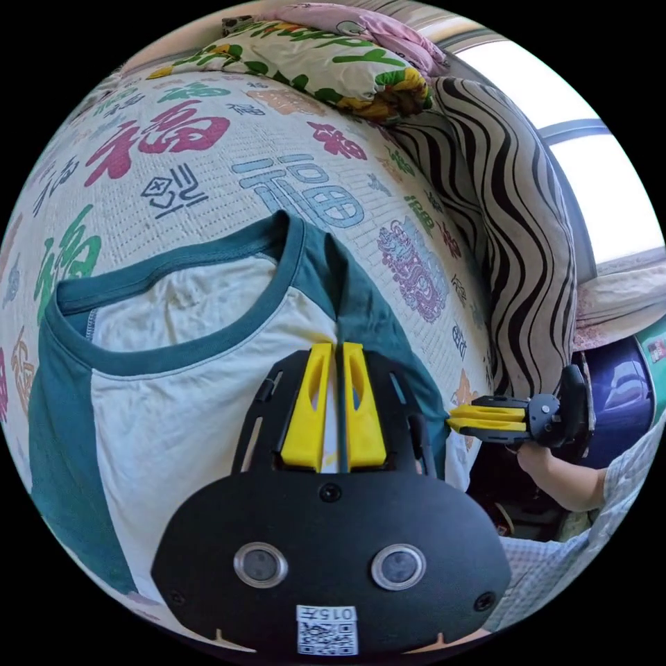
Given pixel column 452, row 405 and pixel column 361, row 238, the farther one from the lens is pixel column 452, row 405.
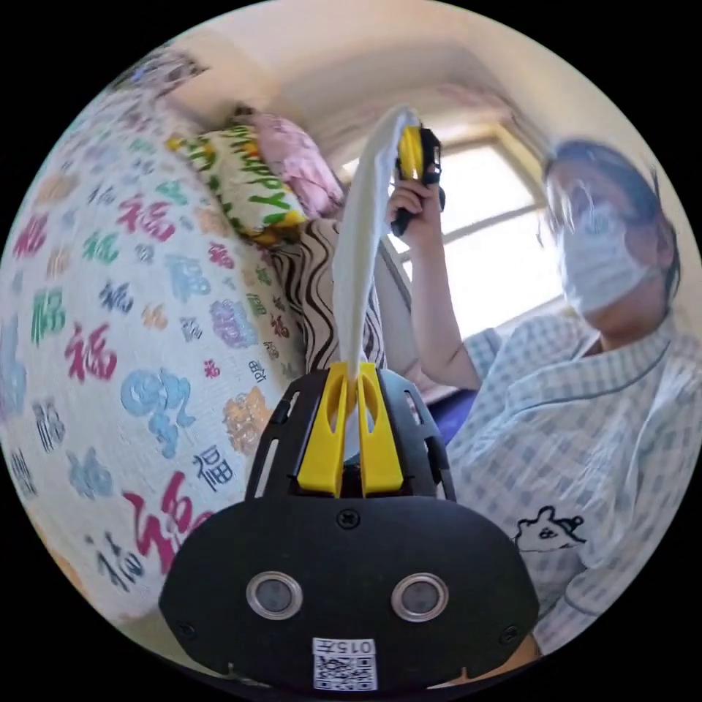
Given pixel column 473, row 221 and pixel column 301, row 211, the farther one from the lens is pixel column 473, row 221.
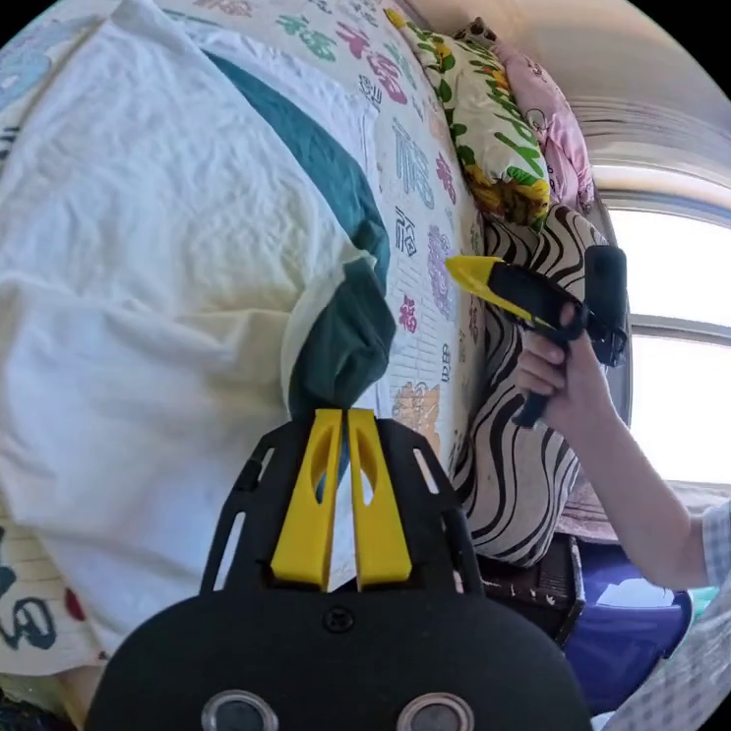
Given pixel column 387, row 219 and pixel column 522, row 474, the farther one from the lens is pixel column 522, row 474.
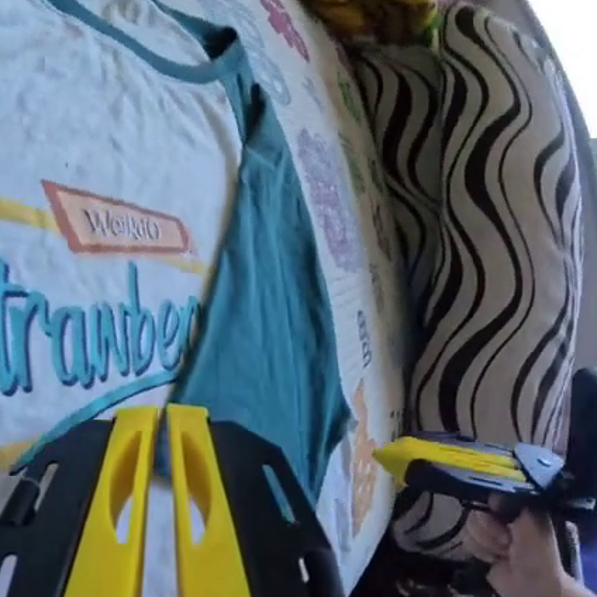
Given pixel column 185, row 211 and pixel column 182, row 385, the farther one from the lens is pixel column 185, row 211.
